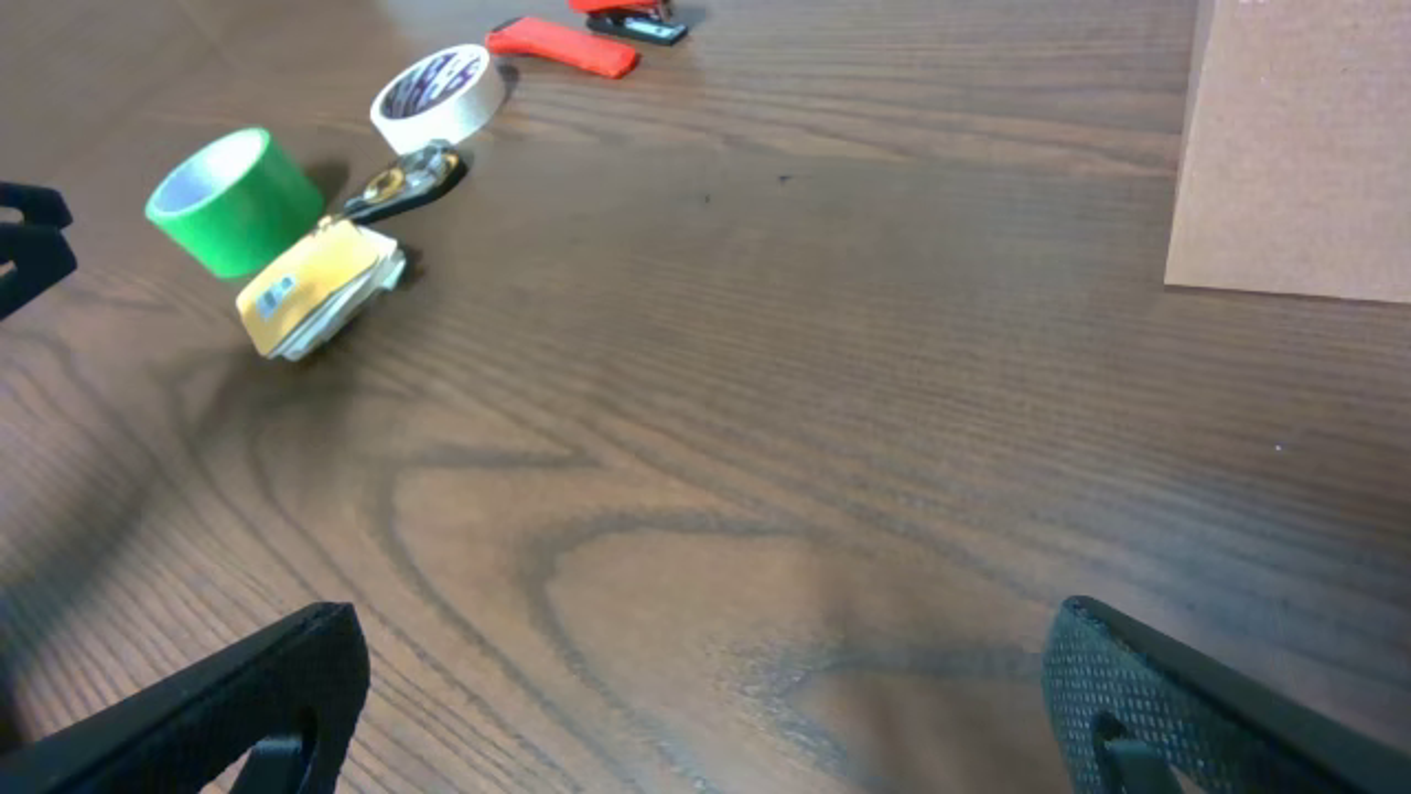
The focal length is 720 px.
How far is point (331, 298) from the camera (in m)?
0.372
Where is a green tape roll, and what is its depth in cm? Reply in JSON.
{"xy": [237, 201], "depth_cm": 42.4}
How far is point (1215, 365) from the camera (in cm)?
21.6
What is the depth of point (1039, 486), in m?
0.212
